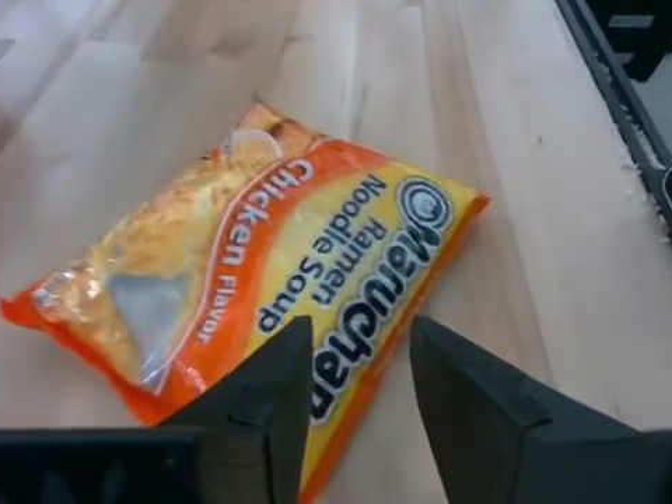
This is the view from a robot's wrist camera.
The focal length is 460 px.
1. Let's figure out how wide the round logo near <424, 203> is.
0.9 in.
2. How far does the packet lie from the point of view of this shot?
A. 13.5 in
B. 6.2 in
B.
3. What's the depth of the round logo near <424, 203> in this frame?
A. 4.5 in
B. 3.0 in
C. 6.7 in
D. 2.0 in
C.
